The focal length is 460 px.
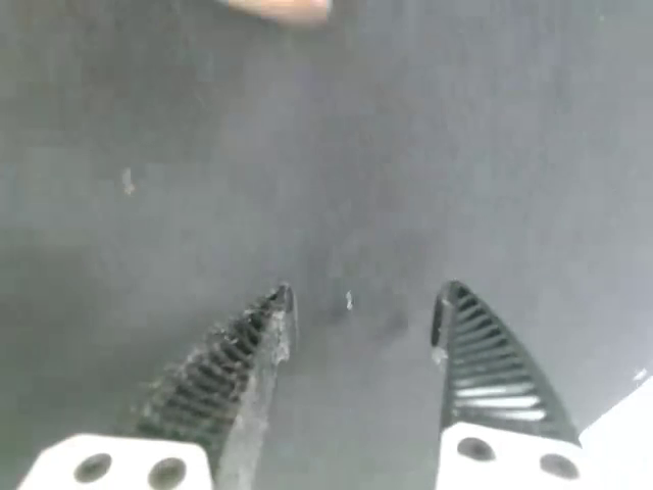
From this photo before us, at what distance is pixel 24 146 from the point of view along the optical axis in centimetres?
11.2

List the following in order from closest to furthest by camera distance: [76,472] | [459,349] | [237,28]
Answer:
[76,472]
[459,349]
[237,28]

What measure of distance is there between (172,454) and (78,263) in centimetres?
7.8

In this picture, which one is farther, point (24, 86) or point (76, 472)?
point (24, 86)

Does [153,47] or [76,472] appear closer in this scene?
[76,472]

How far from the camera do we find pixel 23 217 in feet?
0.391

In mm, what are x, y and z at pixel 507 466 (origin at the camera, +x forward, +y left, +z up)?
(73, -29, -36)

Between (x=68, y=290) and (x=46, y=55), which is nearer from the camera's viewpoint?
(x=46, y=55)

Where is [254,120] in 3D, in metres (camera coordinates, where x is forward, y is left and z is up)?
(0.139, 0.020, 0.035)

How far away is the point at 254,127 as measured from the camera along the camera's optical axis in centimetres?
14.0

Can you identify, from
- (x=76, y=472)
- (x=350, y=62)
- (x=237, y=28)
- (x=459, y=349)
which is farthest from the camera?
(x=350, y=62)

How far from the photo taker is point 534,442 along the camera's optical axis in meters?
0.077

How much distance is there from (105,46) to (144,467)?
0.094 m

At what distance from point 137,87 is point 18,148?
32 millimetres

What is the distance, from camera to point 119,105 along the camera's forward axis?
0.390 ft

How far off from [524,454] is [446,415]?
0.015 meters

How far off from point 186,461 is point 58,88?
0.295 feet

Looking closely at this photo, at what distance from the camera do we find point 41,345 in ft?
0.448

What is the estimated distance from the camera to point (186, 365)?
98 mm

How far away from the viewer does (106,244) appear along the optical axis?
0.438 ft

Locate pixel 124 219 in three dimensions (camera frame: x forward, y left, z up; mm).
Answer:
(133, 56, 5)

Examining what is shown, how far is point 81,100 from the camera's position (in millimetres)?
114

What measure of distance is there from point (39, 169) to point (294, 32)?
77 millimetres
